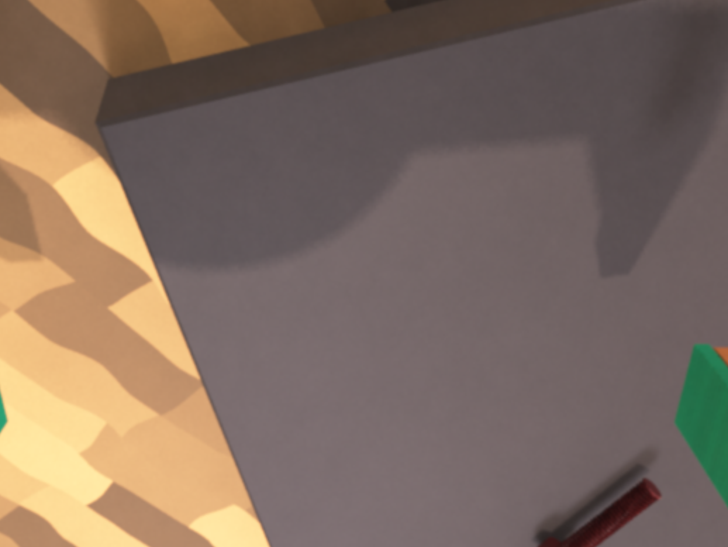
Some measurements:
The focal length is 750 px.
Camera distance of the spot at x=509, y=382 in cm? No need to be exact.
approx. 16 cm

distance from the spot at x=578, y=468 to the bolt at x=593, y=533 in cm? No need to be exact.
approx. 2 cm

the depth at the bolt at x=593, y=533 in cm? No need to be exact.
approx. 19 cm

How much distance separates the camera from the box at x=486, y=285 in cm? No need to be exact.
approx. 15 cm

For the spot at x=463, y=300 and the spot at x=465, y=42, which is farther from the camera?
the spot at x=463, y=300

